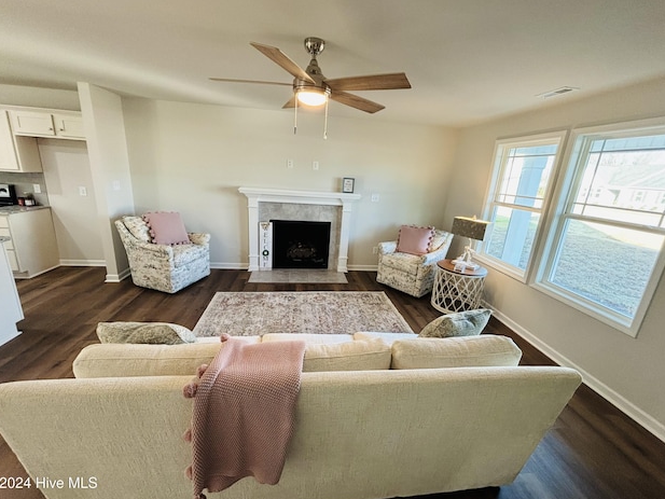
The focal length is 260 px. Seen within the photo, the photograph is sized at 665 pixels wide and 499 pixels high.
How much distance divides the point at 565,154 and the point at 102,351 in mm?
3710

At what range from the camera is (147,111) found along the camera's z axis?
3557mm

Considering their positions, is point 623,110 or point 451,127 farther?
point 451,127

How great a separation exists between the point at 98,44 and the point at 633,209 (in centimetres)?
425

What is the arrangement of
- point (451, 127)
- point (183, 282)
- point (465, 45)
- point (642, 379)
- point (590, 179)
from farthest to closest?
point (451, 127)
point (183, 282)
point (590, 179)
point (642, 379)
point (465, 45)

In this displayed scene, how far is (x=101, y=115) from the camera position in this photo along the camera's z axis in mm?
3109

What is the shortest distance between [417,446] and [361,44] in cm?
219

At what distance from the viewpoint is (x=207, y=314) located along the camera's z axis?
287 centimetres

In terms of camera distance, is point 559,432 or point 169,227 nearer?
point 559,432

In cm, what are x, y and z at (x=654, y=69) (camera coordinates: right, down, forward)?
(210, -117, 169)

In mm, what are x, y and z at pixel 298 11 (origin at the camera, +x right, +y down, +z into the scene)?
(-176, -1215, 1319)

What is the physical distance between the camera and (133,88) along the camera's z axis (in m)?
3.04

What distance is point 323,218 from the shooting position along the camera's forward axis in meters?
4.22

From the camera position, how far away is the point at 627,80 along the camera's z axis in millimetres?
1884

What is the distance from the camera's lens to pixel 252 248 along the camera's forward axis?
415 centimetres

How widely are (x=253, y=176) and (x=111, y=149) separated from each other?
1757 millimetres

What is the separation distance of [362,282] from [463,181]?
7.25 ft

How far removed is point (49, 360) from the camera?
2104 mm

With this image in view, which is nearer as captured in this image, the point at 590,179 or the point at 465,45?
the point at 465,45

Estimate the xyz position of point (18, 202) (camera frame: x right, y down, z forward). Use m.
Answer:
(-4.23, -0.64, 3.49)

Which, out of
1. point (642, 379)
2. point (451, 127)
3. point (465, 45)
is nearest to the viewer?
point (465, 45)

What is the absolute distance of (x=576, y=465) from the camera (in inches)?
62.0

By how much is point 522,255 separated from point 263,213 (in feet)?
11.6
